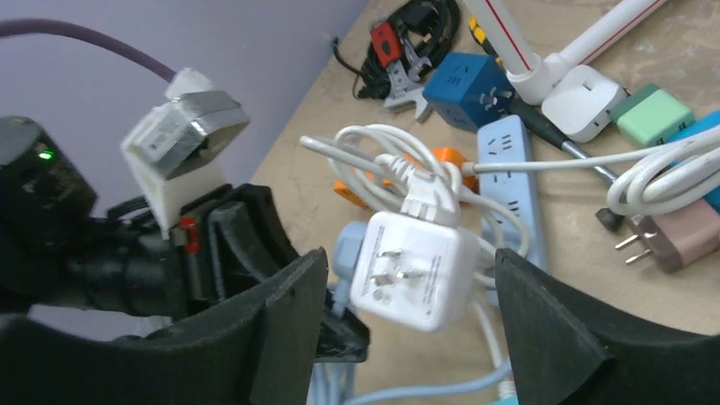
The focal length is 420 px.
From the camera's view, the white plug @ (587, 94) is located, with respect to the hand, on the right.
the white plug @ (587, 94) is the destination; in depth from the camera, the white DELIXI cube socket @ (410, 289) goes farther
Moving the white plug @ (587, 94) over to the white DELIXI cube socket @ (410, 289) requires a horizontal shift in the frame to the left.
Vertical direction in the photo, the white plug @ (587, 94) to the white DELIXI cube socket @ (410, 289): down.
